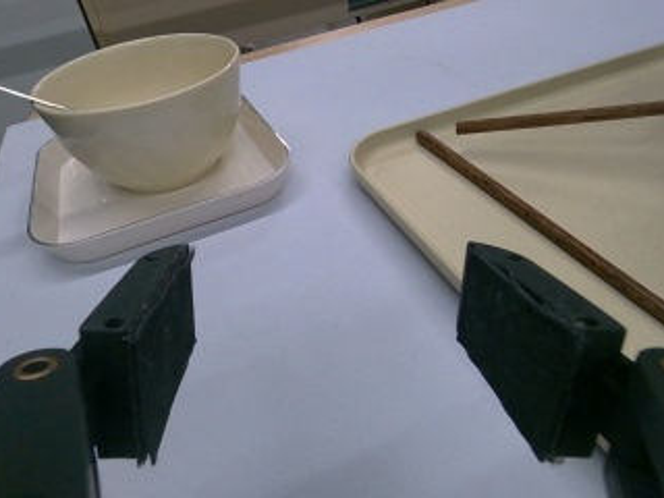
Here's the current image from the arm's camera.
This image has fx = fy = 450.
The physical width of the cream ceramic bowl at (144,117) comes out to 10.1 cm.
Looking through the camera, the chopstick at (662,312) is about 16.1 cm away.
